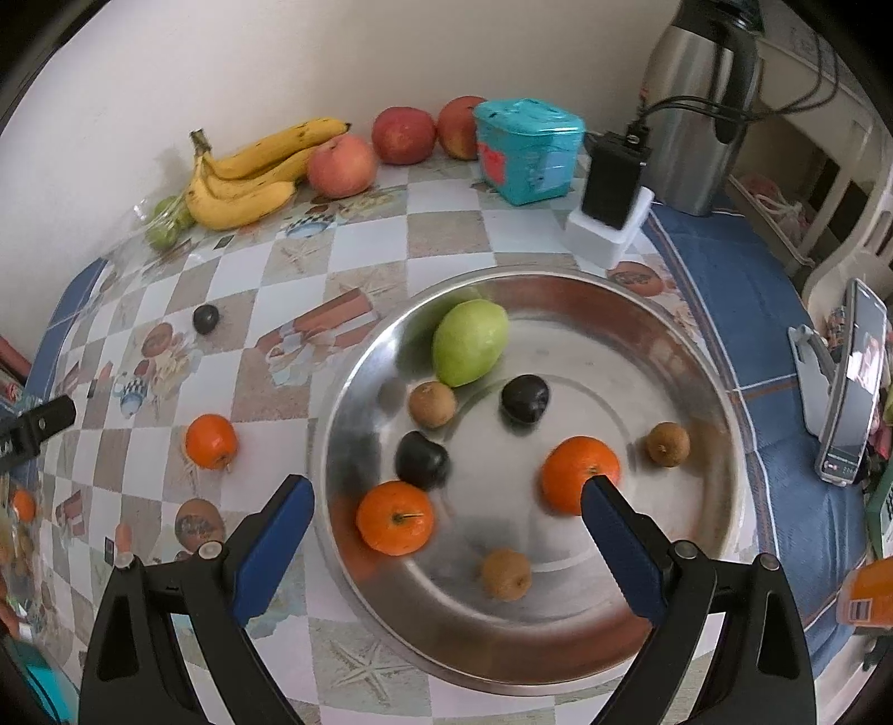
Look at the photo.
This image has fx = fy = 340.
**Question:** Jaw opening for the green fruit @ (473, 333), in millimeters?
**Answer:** 37

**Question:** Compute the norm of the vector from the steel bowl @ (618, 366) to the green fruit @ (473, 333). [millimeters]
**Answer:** 98

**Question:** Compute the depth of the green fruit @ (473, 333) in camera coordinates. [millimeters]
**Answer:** 178

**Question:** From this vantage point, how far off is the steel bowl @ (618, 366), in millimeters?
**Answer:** 197

